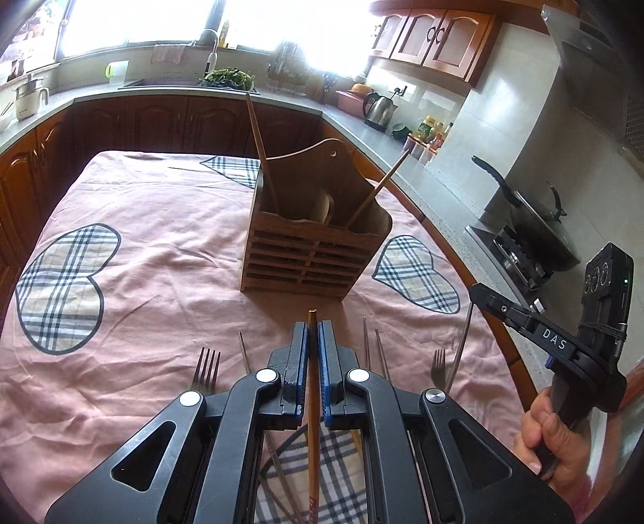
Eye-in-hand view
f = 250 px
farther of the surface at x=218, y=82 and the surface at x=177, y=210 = the surface at x=218, y=82
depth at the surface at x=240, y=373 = 9 in
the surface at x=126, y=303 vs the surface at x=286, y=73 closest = the surface at x=126, y=303
